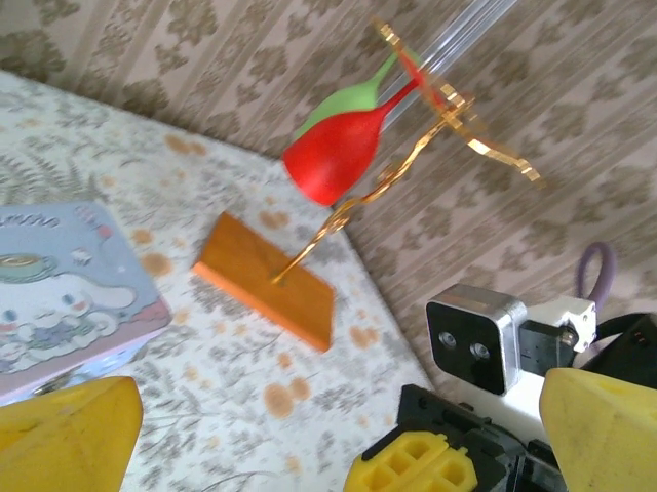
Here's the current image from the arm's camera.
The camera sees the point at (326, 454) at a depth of 45 centimeters.
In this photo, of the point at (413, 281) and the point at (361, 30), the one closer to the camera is the point at (361, 30).
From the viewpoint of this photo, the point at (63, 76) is 50 centimeters away.
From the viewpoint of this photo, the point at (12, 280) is 26 centimeters away.
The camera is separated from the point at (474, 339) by 18 centimeters.
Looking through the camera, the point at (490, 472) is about 16 centimeters away.
